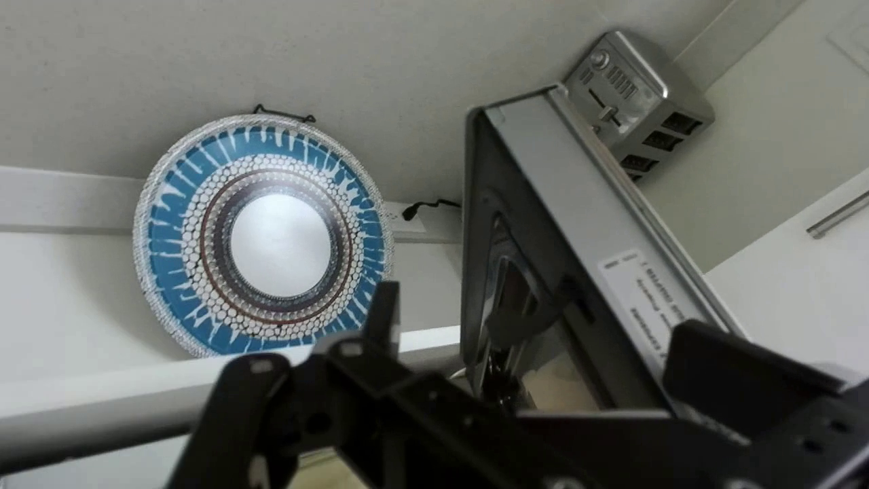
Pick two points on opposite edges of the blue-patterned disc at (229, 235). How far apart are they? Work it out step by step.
Actual span: about 41.0 cm
Endpoints: (134, 248), (382, 215)
Span in pixels = sqrt((382 - 134)^2 + (248 - 215)^2) = 250 px
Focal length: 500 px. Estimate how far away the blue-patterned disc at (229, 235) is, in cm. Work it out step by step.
Depth = focal length * actual span / span in pixels = 500 * 41.0 / 250 = 82.0 cm
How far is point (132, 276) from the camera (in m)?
0.72
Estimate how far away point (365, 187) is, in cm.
92.0
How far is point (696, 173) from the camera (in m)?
1.09
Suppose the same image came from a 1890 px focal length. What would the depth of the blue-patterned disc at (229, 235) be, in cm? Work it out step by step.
Depth = focal length * actual span / span in pixels = 1890 * 41.0 / 250 = 310.0 cm
